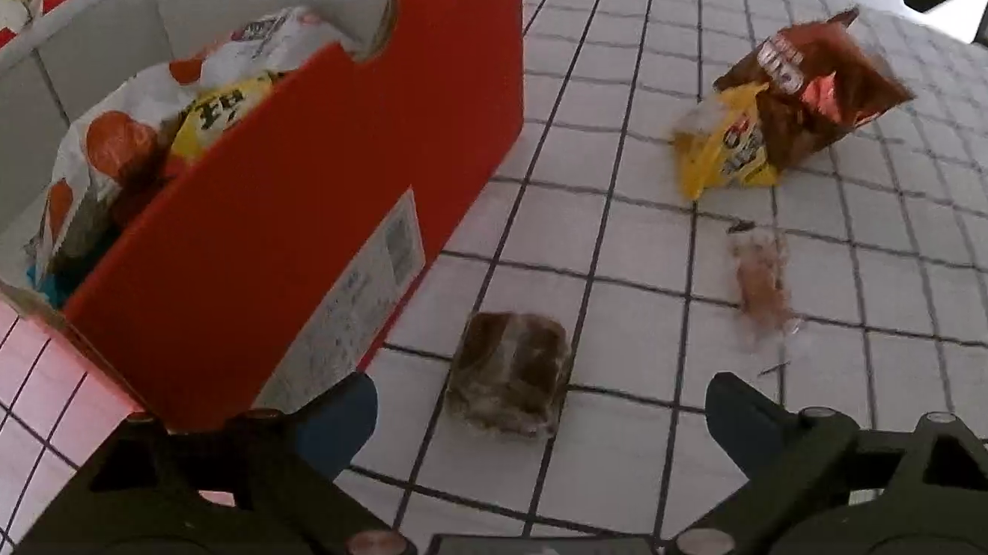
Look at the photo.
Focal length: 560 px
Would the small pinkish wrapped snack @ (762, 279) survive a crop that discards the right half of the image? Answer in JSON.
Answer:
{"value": "no"}
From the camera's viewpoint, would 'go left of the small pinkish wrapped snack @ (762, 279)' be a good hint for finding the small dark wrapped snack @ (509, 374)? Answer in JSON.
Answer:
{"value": "yes"}
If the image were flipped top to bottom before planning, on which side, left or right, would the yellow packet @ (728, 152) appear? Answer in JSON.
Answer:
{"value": "right"}
